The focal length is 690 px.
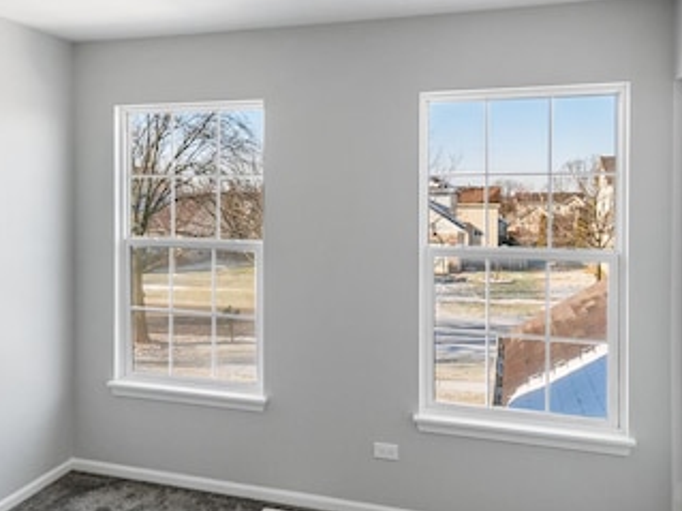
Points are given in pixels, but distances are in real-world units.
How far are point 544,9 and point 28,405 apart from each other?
3324mm

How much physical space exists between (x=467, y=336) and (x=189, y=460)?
67.6 inches

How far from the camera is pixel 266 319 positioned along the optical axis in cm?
376

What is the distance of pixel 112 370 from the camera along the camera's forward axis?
401cm

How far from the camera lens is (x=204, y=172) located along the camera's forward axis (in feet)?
13.0

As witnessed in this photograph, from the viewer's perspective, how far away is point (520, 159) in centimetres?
351

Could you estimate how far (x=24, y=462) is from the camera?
363 cm

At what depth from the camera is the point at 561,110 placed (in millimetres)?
3471

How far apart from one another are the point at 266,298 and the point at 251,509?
1.14 m

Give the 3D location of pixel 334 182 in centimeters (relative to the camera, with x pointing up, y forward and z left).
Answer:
(37, 364, 4)

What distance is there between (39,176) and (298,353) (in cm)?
175

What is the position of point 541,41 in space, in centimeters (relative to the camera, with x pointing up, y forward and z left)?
(99, 340, -92)

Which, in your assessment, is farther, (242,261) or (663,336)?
(242,261)

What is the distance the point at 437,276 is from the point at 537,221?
21.6 inches

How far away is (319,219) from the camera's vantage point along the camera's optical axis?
3.66m

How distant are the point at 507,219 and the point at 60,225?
8.12ft

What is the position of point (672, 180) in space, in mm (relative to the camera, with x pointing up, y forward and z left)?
(322, 3255, -1439)

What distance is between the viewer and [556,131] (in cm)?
348

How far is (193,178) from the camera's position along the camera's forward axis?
13.1ft
